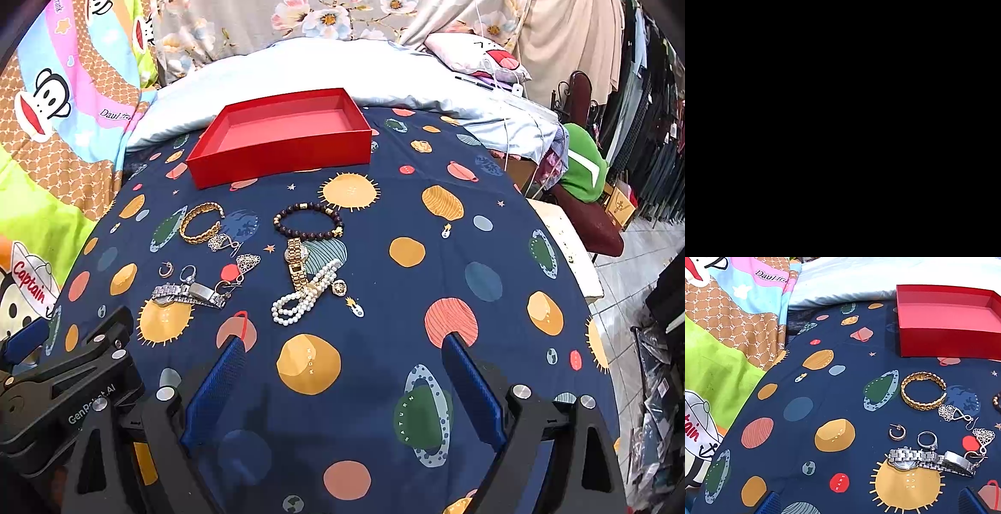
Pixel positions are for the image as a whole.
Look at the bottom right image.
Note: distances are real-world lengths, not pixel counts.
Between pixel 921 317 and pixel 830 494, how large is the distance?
14.71 inches

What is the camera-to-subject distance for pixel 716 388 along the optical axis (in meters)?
0.34

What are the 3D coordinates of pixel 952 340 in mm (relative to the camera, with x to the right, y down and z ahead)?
(151, -69, 277)

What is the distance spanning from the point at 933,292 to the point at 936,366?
26.3 cm

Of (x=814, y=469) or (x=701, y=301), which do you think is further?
(x=701, y=301)

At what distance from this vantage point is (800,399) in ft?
0.96

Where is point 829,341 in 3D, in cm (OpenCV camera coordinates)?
(-2.6, -8.2, 40.2)

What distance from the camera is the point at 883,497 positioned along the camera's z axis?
17.1cm

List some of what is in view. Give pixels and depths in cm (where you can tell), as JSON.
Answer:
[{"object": "pale pillow", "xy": [903, 265], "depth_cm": 67.5}, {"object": "ring", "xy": [927, 440]}, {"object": "gold bangle", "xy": [923, 390]}, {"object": "shallow red box", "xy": [970, 340], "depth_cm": 26.9}, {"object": "small hoop earring", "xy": [897, 432]}, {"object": "silver watch", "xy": [929, 460], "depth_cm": 18.4}]

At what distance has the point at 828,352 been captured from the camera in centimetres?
36.9

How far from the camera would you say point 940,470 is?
0.585 ft

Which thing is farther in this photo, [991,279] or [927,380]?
[991,279]

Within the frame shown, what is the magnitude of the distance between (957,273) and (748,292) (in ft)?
2.08

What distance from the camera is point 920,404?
0.773 ft

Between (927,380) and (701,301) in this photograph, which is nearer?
(927,380)

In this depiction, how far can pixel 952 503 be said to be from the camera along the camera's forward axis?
15.2 centimetres

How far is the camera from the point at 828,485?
19.1cm

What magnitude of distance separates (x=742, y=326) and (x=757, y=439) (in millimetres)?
309
